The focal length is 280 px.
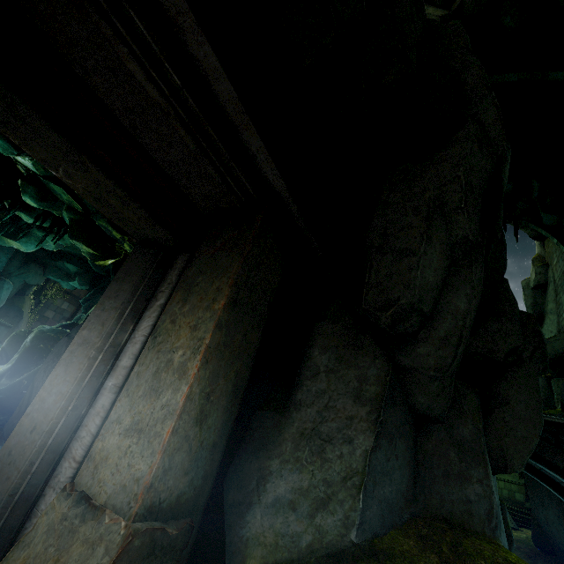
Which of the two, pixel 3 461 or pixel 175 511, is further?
pixel 3 461

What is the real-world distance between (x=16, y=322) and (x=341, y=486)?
113 feet

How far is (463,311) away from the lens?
279 centimetres

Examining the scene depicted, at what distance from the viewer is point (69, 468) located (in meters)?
2.15

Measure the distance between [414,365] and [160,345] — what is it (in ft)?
7.86

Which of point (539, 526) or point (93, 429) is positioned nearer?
point (93, 429)

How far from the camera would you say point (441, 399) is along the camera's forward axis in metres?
2.85

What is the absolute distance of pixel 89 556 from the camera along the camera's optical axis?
1396 mm

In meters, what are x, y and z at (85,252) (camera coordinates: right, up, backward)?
(-11.14, 1.68, -16.02)

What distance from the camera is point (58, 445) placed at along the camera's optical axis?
7.69 ft

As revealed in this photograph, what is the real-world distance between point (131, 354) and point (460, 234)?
11.0 feet

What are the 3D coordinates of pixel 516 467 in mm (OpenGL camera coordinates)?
(2821, -2228, -3387)

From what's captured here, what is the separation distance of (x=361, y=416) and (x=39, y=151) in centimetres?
361

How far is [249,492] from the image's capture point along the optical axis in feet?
7.88

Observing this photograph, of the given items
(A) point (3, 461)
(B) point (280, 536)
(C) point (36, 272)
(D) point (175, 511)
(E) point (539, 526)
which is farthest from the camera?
(C) point (36, 272)

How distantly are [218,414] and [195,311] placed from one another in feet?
2.49

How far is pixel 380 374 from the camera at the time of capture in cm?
285

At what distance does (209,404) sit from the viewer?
6.34ft

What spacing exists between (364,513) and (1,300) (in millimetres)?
30097

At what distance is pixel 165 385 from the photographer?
1.87 meters

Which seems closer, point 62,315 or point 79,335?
point 79,335

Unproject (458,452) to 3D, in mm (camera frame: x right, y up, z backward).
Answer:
(1777, -1715, -2836)

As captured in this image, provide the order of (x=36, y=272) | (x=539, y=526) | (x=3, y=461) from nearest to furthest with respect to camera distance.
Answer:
1. (x=3, y=461)
2. (x=539, y=526)
3. (x=36, y=272)
